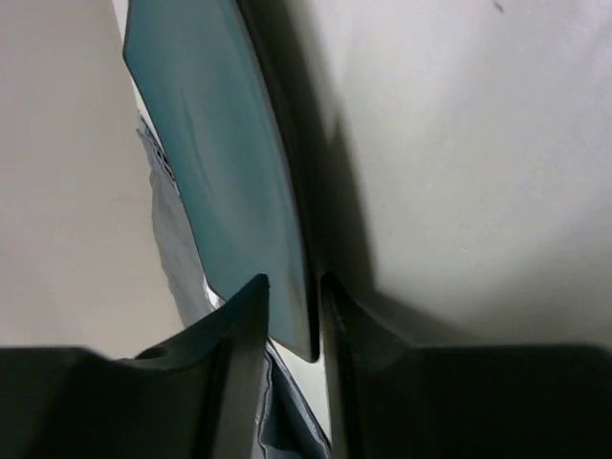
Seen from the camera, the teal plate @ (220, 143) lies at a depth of 16.6 cm.
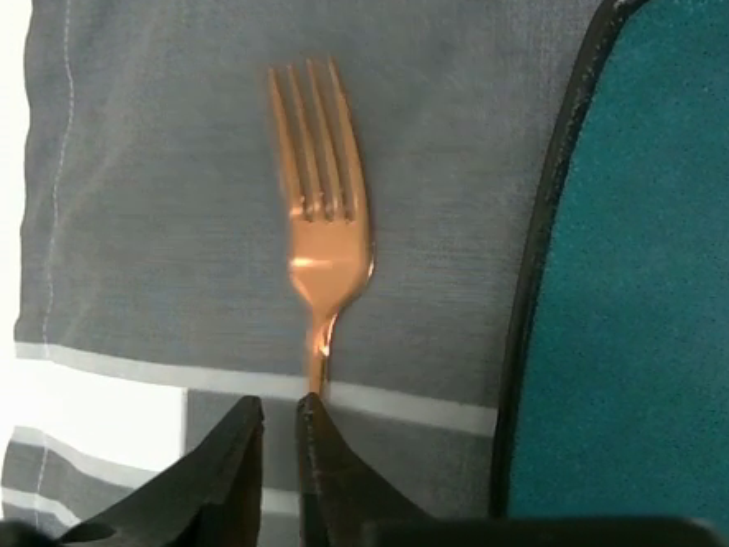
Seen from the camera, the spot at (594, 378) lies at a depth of 11.8 cm.
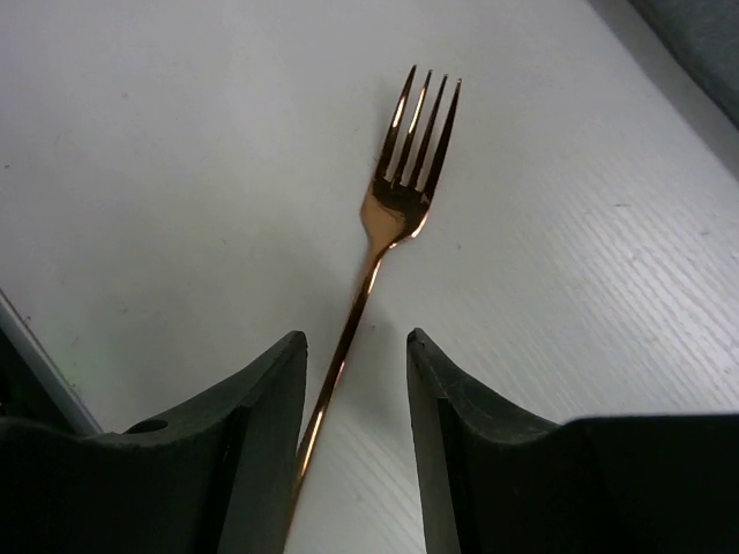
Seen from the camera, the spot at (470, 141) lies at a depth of 16.0 cm.
